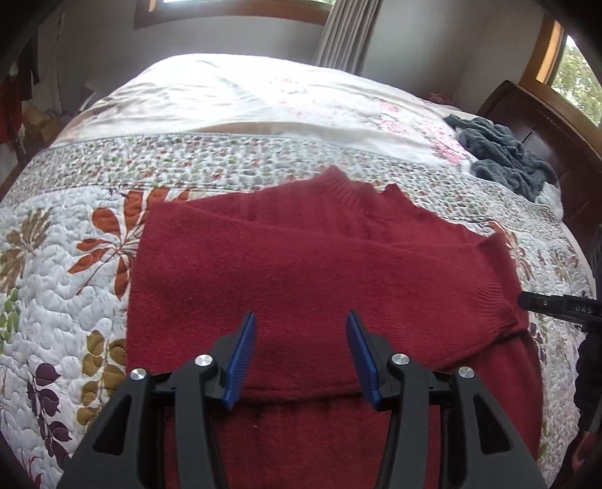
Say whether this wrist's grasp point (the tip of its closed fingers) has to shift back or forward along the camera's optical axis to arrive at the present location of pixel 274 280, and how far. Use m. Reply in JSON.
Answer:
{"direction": "forward", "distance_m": 0.045}

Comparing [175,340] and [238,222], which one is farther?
[238,222]

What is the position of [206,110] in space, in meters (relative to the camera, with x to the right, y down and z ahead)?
(-0.206, -0.317, 0.402)

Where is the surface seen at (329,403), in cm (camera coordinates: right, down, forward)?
(1.9, 10.0, 13.3)

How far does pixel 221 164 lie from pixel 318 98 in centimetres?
47.0

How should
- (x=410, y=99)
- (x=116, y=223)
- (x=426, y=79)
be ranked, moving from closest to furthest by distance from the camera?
(x=116, y=223), (x=410, y=99), (x=426, y=79)

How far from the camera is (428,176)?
40.9cm

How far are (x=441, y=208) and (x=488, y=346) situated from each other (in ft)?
0.84

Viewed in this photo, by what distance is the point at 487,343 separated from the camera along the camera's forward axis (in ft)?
0.58

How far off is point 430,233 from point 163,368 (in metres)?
0.33

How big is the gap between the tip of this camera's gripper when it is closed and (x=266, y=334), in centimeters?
3.5

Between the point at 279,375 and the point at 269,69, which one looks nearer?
the point at 279,375

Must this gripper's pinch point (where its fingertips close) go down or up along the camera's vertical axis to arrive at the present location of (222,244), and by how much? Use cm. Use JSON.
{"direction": "up", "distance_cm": 4.4}

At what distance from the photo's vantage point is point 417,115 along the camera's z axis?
69.7 centimetres

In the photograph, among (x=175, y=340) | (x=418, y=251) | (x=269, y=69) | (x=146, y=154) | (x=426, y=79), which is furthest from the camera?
(x=426, y=79)

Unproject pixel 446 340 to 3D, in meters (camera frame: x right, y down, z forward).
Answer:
(0.131, 0.077, 0.169)

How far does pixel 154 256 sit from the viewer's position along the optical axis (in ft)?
0.52

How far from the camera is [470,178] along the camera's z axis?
44.0 cm

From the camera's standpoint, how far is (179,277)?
155 millimetres

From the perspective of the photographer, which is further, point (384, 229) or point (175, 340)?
point (384, 229)

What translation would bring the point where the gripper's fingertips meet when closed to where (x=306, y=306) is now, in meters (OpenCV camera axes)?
(0.004, 0.003, 0.037)

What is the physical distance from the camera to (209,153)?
0.30 meters

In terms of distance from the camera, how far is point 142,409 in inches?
1.84

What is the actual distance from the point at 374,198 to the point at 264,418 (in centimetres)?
27.7

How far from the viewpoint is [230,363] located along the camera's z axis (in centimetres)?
7.6

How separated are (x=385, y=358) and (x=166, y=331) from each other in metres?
0.13

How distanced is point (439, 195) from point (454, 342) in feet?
1.03
